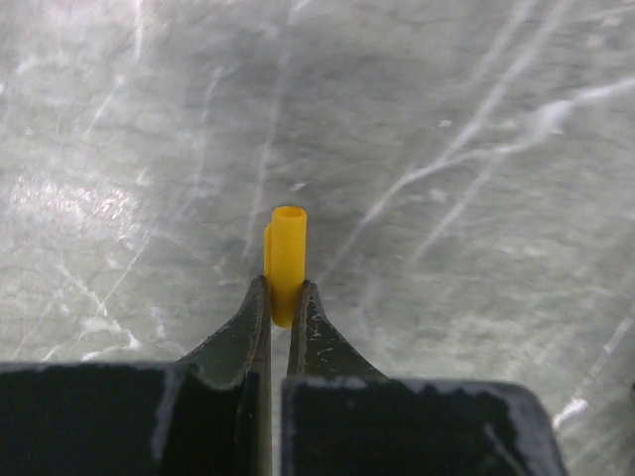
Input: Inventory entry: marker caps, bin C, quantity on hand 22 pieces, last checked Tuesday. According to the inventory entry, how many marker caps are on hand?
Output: 22 pieces
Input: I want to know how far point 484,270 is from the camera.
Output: About 20.0 centimetres
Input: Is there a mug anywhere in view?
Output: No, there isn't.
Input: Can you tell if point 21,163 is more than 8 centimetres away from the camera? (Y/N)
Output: Y
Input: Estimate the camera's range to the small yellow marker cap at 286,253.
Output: About 13.7 centimetres
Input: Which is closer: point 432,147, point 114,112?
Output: Point 114,112
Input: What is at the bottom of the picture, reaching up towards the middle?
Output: Your dark gripper fingers
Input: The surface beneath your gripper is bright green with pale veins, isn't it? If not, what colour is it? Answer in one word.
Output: Grey
